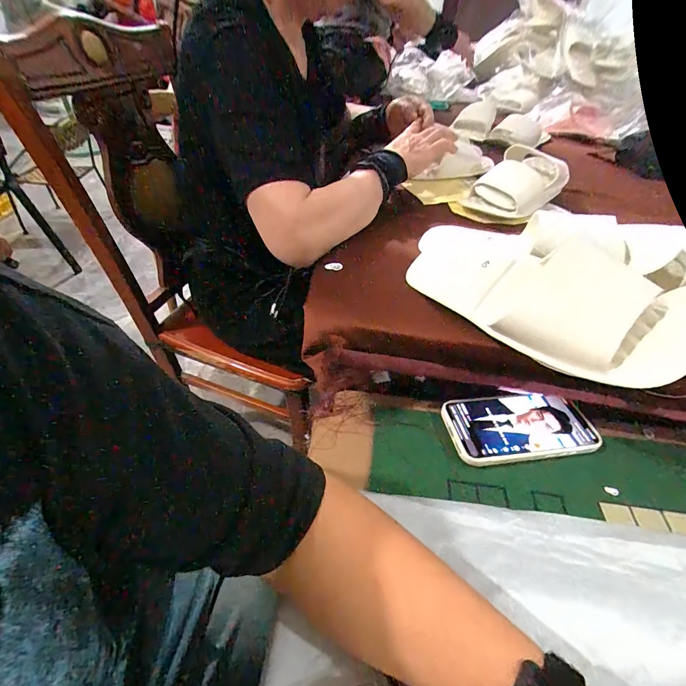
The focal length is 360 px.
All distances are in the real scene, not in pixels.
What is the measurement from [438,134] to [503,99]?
2.337ft

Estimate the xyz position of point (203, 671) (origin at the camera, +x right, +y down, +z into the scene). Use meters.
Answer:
(-0.132, 0.310, 0.341)

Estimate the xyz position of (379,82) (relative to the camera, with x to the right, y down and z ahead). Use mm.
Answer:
(107, -753, 1044)

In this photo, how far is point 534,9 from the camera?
1.130m

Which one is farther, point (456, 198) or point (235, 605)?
point (456, 198)

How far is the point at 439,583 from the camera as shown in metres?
0.240

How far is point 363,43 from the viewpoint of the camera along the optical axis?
955 millimetres

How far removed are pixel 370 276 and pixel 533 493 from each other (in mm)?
293

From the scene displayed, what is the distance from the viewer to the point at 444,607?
23.1 centimetres

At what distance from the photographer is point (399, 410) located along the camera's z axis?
0.429m

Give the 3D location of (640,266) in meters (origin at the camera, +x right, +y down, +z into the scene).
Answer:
(0.303, -0.078, 0.368)

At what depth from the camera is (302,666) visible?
26.4 cm

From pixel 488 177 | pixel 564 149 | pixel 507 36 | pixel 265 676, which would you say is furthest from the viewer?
pixel 507 36

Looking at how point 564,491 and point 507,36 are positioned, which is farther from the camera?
point 507,36

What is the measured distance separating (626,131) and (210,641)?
120.8cm

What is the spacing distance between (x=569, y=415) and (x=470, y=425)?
126 millimetres

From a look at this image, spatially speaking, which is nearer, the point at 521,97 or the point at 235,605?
the point at 235,605

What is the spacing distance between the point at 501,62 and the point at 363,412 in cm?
134.8

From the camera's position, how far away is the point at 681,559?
0.327 metres

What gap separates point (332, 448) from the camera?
396mm

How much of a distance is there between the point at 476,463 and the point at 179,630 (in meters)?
0.332

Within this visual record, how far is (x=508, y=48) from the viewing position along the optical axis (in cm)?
118.0

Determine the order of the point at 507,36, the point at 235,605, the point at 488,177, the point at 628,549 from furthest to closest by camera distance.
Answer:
the point at 507,36
the point at 488,177
the point at 235,605
the point at 628,549
